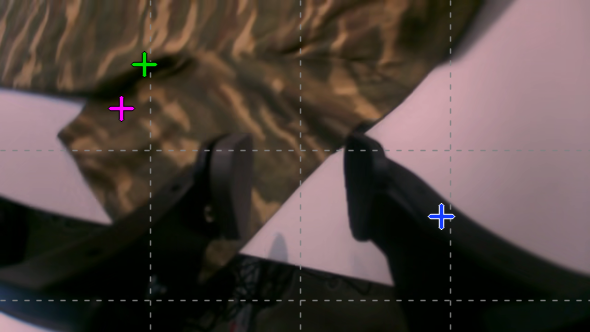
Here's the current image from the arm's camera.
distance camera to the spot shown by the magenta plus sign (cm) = 22.0
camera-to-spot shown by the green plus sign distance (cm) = 21.8
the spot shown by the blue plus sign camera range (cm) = 6.5
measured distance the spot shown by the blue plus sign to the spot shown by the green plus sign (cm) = 25.0
